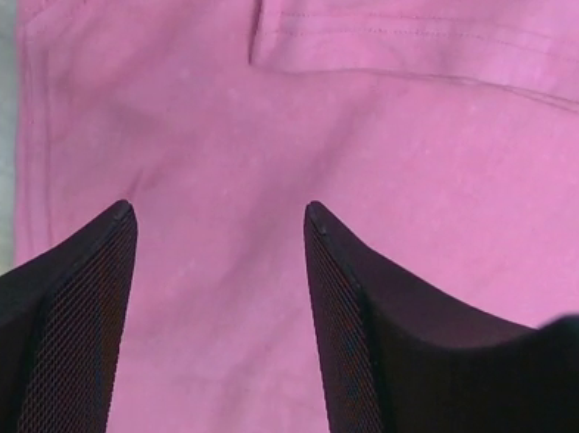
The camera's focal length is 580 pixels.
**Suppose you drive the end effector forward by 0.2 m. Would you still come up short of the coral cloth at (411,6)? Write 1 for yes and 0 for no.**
0

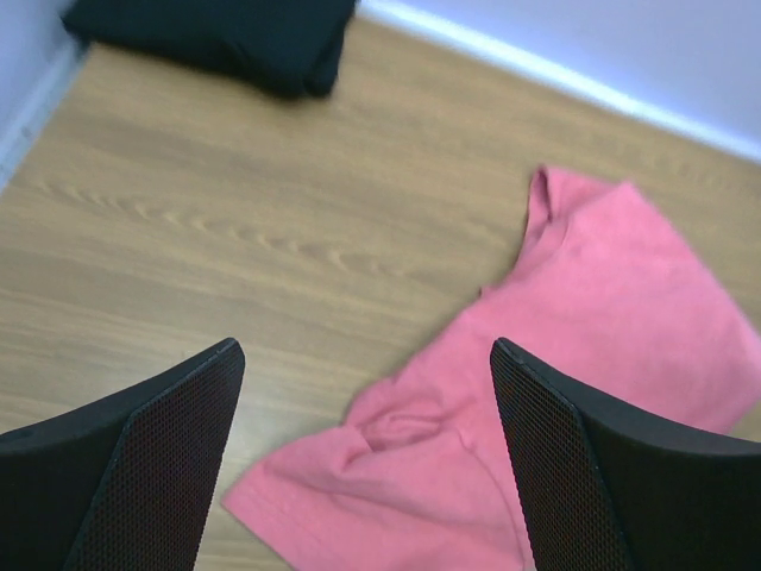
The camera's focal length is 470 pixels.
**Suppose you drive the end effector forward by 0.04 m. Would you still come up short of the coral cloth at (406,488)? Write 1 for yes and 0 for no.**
0

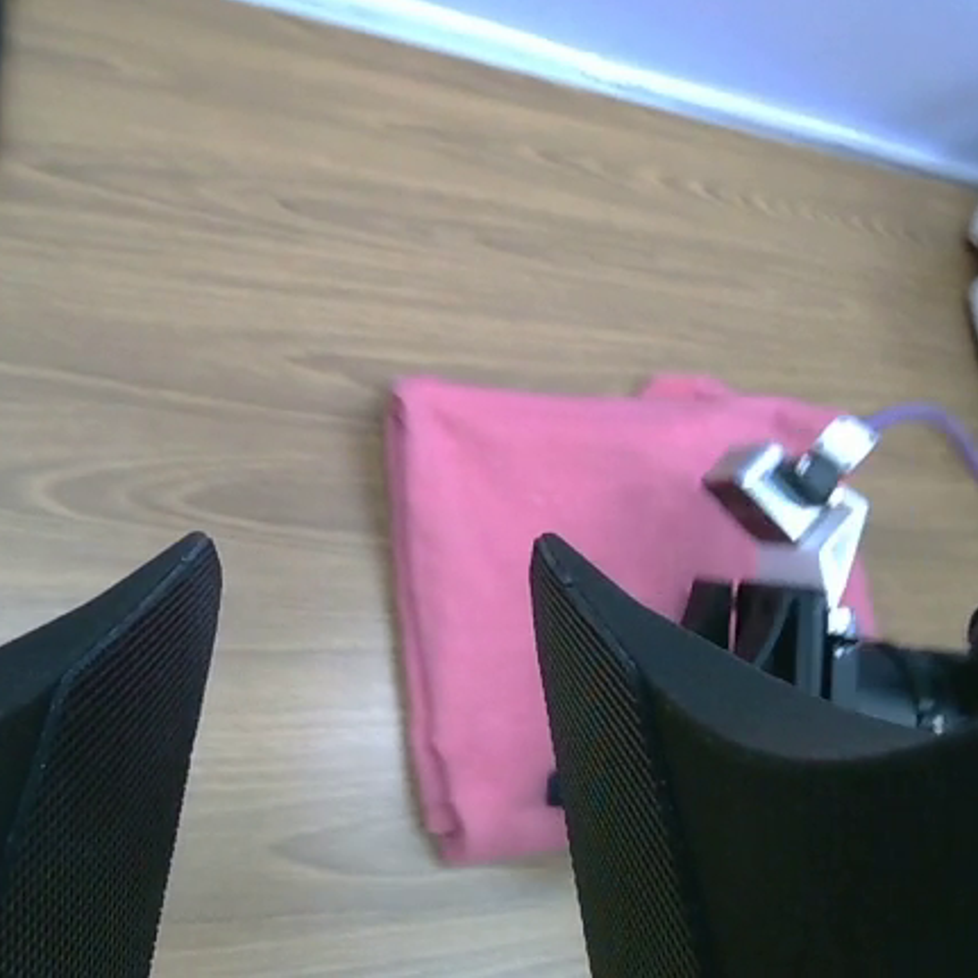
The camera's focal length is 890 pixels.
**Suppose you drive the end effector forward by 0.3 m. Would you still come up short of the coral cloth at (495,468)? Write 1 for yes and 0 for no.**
0

